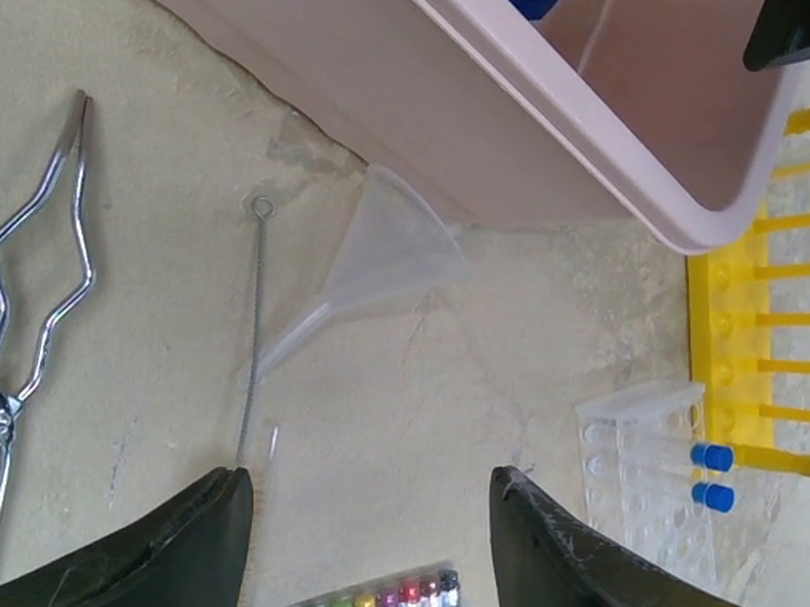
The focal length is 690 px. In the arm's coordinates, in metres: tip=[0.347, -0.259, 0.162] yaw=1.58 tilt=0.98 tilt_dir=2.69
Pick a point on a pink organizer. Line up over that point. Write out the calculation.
Pink organizer: at (593, 117)
Spot straight below the gripper: (177, 431)
Error right in the picture ≈ 0.069 m
Error up in the picture ≈ 0.093 m
Picture right, in the arm's axes = (cos(yaw), sin(yaw)) = (cos(1.58), sin(1.58)) = (-0.009, 1.000)
Picture up, in the arm's axes = (-sin(yaw), cos(yaw)) = (-1.000, -0.009)
Move = error right × picture right + error up × picture up = 0.069 × (-0.009, 1.000) + 0.093 × (-1.000, -0.009) = (-0.094, 0.068) m
New position = tip + move = (0.347, -0.259) + (-0.094, 0.068) = (0.253, -0.191) m
Length of the move = √((-0.094)² + 0.068²) = 0.116 m
Lined up before the move (within 0.02 m)? 0.116 ≥ 0.02, so no
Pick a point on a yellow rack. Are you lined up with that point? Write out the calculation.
Yellow rack: at (734, 321)
Spot straight below the gripper: (177, 431)
Error right in the picture ≈ 0.361 m
Error up in the picture ≈ 0.059 m
Picture right, in the arm's axes = (cos(yaw), sin(yaw)) = (cos(1.58), sin(1.58)) = (-0.009, 1.000)
Picture up, in the arm's axes = (-sin(yaw), cos(yaw)) = (-1.000, -0.009)
Move = error right × picture right + error up × picture up = 0.361 × (-0.009, 1.000) + 0.059 × (-1.000, -0.009) = (-0.062, 0.360) m
New position = tip + move = (0.347, -0.259) + (-0.062, 0.360) = (0.285, 0.101) m
Length of the move = √((-0.062)² + 0.360²) = 0.365 m
Lined up (within 0.02 m)? 0.365 ≥ 0.02, so no
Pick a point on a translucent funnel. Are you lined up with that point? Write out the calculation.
Translucent funnel: at (401, 257)
Spot straight below the gripper: (177, 431)
Error right in the picture ≈ 0.102 m
Error up in the picture ≈ 0.078 m
Picture right, in the arm's axes = (cos(yaw), sin(yaw)) = (cos(1.58), sin(1.58)) = (-0.009, 1.000)
Picture up, in the arm's axes = (-sin(yaw), cos(yaw)) = (-1.000, -0.009)
Move = error right × picture right + error up × picture up = 0.102 × (-0.009, 1.000) + 0.078 × (-1.000, -0.009) = (-0.079, 0.101) m
New position = tip + move = (0.347, -0.259) + (-0.079, 0.101) = (0.268, -0.158) m
Length of the move = √((-0.079)² + 0.101²) = 0.128 m
Lined up (within 0.02 m)? 0.128 ≥ 0.02, so no
